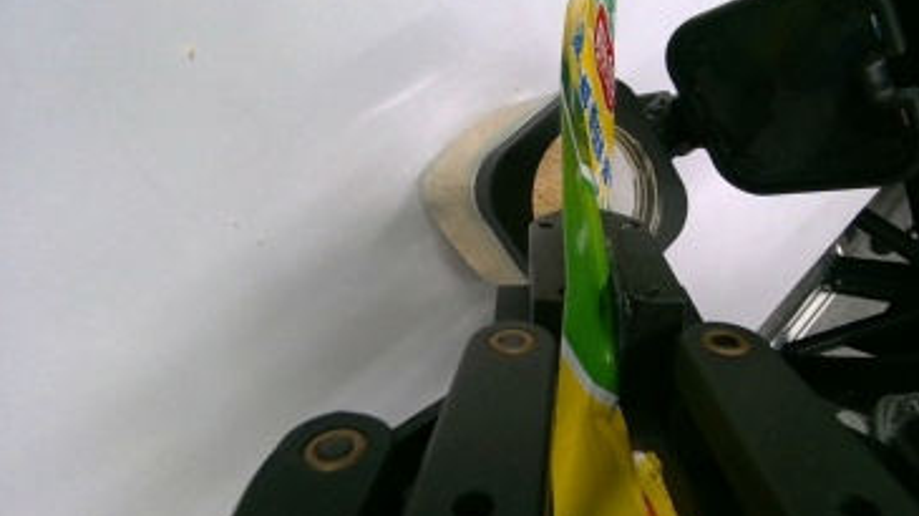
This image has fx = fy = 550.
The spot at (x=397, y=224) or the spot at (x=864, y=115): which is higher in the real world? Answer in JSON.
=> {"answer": "spot at (x=864, y=115)"}
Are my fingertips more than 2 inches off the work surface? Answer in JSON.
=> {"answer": true}
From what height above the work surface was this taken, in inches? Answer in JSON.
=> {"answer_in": 9.8}
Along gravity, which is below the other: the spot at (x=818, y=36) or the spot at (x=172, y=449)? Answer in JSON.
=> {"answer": "spot at (x=172, y=449)"}
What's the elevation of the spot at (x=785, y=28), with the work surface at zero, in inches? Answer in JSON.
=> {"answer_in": 5.2}
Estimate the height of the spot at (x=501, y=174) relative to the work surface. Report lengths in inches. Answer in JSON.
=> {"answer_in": 3.2}
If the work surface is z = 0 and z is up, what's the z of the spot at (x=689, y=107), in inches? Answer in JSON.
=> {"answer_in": 3.5}
